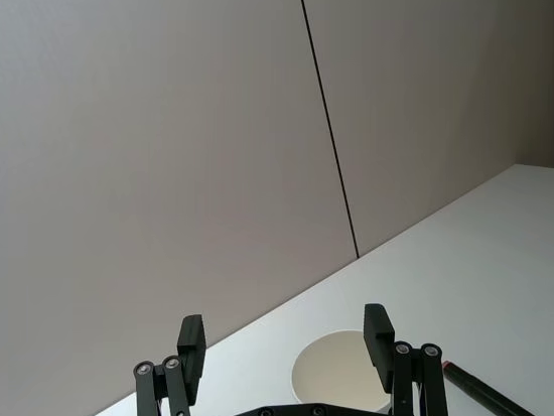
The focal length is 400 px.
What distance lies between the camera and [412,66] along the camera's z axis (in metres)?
0.616

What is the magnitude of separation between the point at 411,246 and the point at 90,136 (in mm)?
488

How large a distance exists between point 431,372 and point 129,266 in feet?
1.294

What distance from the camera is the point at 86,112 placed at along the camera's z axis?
410 millimetres

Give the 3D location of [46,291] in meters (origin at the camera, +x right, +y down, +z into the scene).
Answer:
(-0.252, 0.092, 0.430)

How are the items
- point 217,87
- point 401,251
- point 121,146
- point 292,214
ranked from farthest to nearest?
point 401,251, point 292,214, point 217,87, point 121,146

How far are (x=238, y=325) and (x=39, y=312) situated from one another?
24.7cm

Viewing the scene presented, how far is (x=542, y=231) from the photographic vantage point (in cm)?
60.0

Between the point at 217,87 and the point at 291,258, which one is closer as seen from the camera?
the point at 217,87

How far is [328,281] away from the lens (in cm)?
60.2

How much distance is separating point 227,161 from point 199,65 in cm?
12.0

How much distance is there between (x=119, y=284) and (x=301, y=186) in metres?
0.270

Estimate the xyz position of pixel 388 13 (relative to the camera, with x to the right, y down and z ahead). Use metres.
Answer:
(0.163, -0.286, 0.572)

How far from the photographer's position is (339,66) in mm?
553

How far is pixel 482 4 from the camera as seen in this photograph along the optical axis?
26.03 inches

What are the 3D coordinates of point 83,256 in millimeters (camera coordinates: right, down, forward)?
(-218, 54, 441)

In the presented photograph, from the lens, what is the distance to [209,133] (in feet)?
1.580

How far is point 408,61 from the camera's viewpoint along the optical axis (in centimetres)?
61.1

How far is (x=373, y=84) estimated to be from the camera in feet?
1.925

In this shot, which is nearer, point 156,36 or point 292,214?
point 156,36

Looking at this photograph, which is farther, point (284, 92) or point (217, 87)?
point (284, 92)

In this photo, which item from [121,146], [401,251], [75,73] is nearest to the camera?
[75,73]

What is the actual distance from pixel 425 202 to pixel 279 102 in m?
0.339
